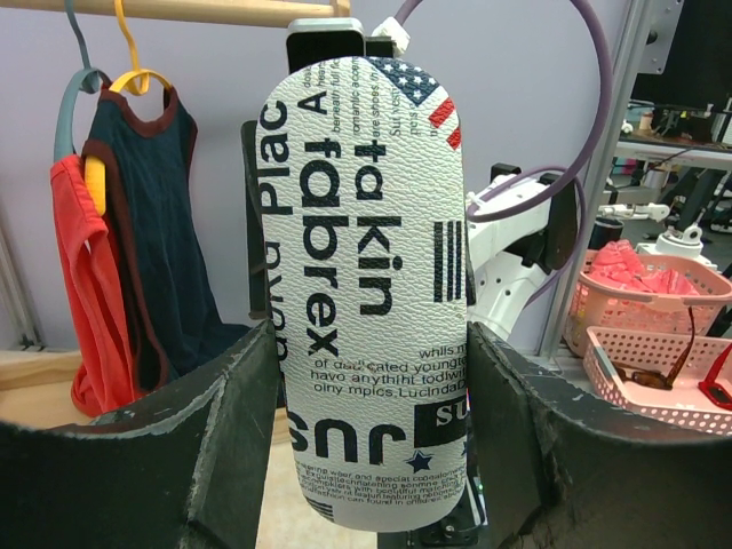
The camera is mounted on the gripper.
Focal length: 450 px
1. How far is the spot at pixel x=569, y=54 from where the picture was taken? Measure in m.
about 0.691 m
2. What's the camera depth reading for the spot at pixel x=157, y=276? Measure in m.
about 0.519 m
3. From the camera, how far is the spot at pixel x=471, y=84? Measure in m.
about 0.703 m
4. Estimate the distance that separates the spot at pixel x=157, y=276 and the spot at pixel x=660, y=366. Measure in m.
about 0.858 m
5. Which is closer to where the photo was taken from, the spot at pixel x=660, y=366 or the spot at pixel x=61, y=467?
the spot at pixel x=61, y=467
